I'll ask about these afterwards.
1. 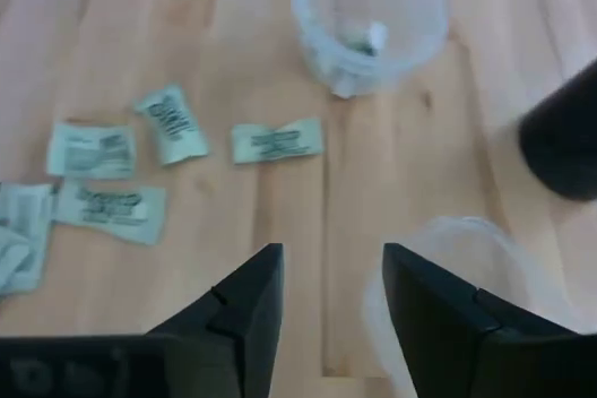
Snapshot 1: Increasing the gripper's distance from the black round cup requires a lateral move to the left.
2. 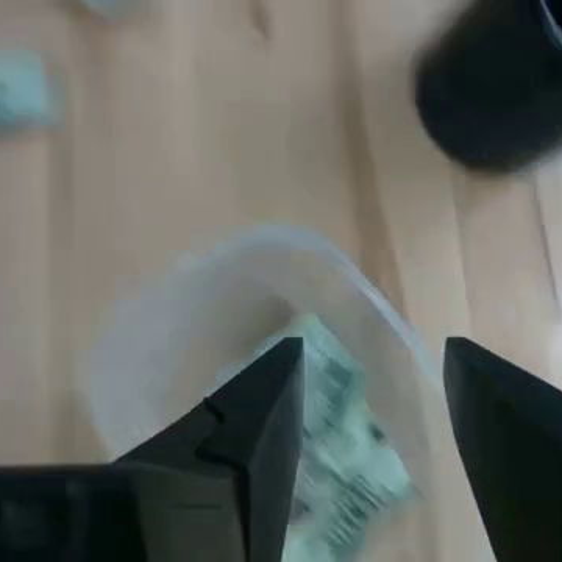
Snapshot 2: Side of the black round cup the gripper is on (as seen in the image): left
